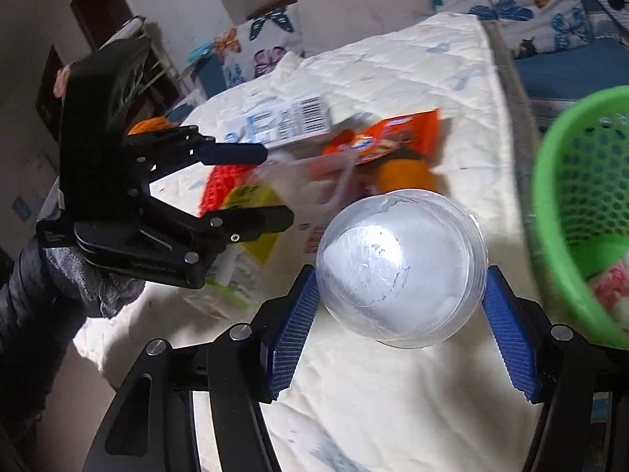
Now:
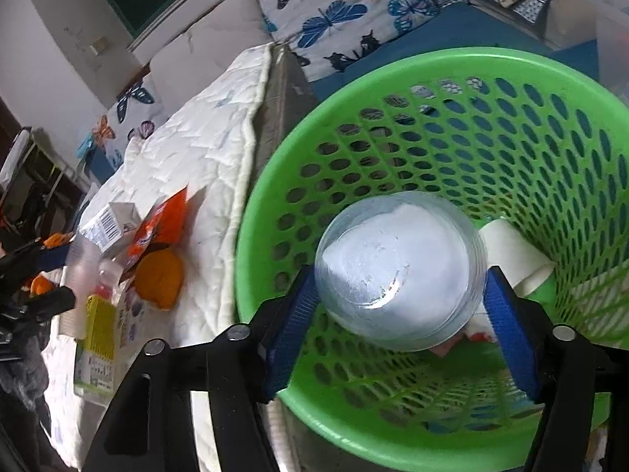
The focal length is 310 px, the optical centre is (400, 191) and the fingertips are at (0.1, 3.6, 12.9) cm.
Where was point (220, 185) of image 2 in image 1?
[474, 123]
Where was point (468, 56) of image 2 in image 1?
out of view
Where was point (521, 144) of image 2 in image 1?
out of view
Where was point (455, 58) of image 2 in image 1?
out of view
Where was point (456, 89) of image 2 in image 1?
out of view
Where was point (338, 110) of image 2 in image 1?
[606, 104]
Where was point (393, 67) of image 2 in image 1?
out of view
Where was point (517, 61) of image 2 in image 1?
out of view
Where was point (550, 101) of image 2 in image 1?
out of view
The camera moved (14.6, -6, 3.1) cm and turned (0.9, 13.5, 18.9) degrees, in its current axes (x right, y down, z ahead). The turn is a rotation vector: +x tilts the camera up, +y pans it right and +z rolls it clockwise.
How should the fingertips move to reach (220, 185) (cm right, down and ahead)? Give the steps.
In image 1: (474, 123)
Lens distortion: too large to triangulate
Estimated depth: about 24.9 cm
Right of the camera: about -16.5 cm
Down from the camera: about -0.5 cm
From the fingertips = (right, down, depth) - fingertips = (-16.5, -0.5, 24.9) - (0.1, 3.6, 12.9) = (-16.6, -4.1, 12.0) cm
Between the fingers? no
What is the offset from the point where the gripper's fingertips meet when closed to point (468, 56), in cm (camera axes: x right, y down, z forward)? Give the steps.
In image 1: out of view, so can't triangulate
Estimated depth: about 21.9 cm
Right of the camera: about 5.3 cm
Down from the camera: about -10.4 cm
From the fingertips = (right, down, depth) - fingertips = (5.3, -10.4, 21.9) - (0.1, 3.6, 12.9) = (5.2, -14.0, 9.0) cm
Between the fingers? no
